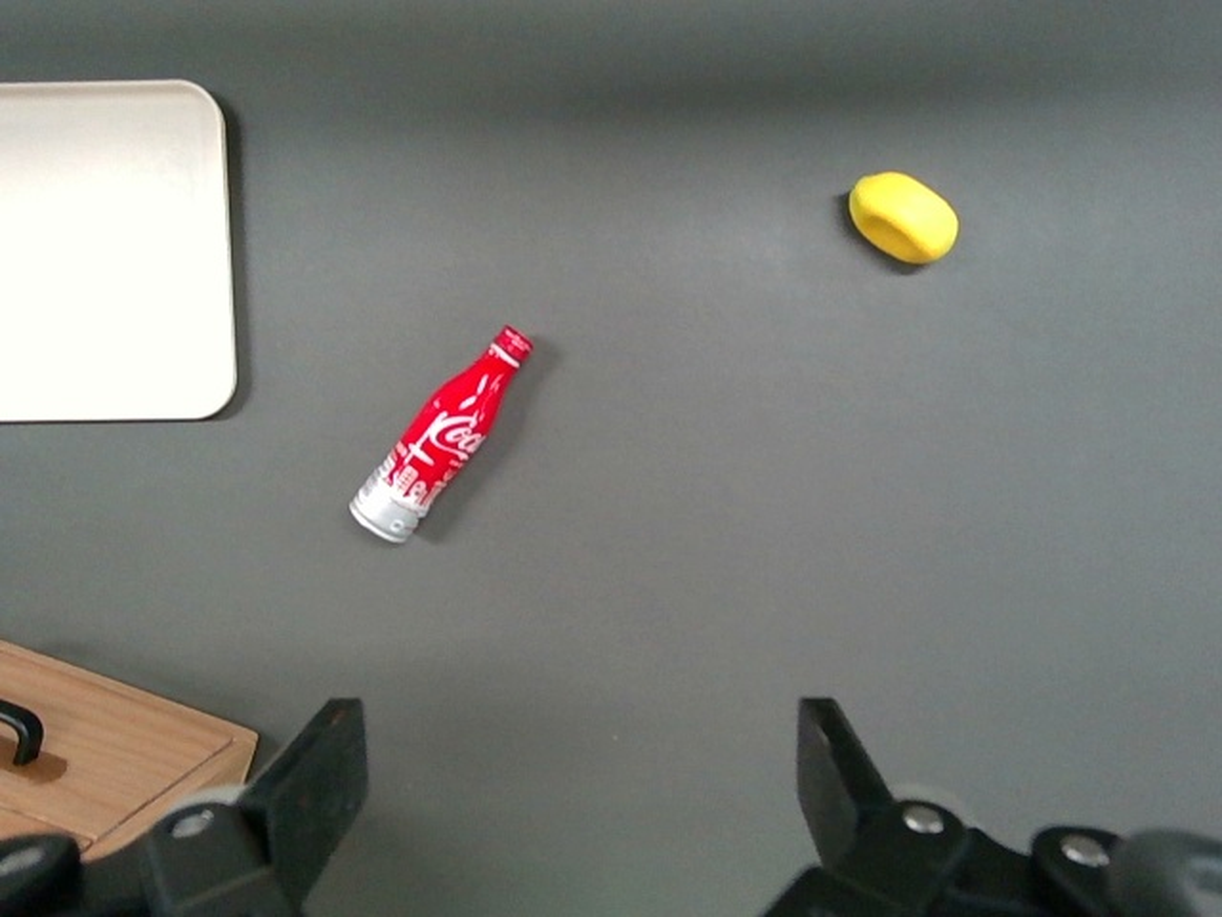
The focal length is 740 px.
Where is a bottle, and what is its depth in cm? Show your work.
Position in the image: (455, 419)
Edge pixels: (372, 530), (521, 334)
Size in the image = √((521 − 372)² + (530 − 334)²) = 246 px
Physical size ≈ 19.0 cm
Distance = focal length × physical size ÷ size in the image = 740 × 19.0 ÷ 246 = 57.2 cm
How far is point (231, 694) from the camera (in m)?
0.622
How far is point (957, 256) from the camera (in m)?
0.591
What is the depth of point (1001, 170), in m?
0.587
